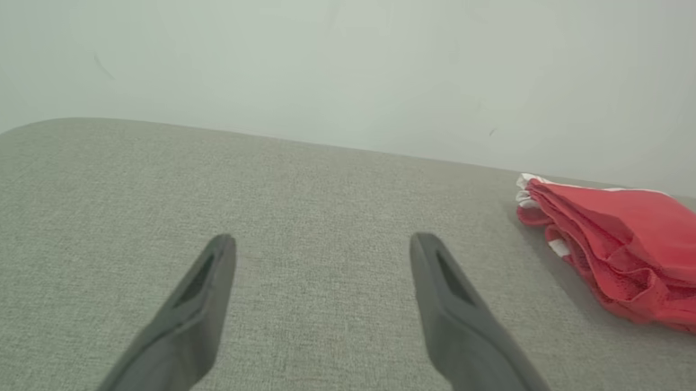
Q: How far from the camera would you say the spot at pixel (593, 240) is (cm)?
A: 29.7
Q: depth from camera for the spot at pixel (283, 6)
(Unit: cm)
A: 61.3
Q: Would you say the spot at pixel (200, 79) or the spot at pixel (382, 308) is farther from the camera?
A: spot at pixel (200, 79)
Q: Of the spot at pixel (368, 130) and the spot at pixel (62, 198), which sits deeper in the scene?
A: spot at pixel (368, 130)
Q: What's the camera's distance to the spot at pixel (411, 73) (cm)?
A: 66.2
